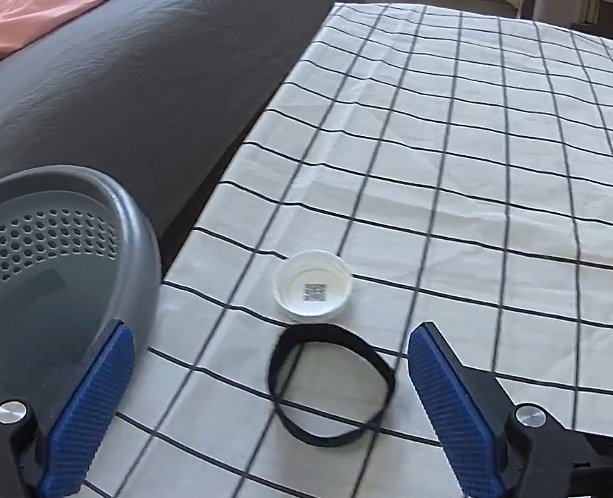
1. checking depth order, point (140, 440) or point (510, 163) nearer the camera?
point (140, 440)
2. Estimate the real-world distance between point (140, 440) and point (156, 420). A rough figure will do.
13 mm
3. Tell me the distance from the viewpoint to point (336, 397). A rough figure will do.
191 mm
4. Point (179, 455) or point (131, 118): which one is farther away from the camera?
point (131, 118)
5. dist point (336, 397) to point (510, 163)? A rough figure will do.
199 mm
6. How long would a straight line from point (179, 455) to point (131, 118) be? A rough figure will do.
441 mm
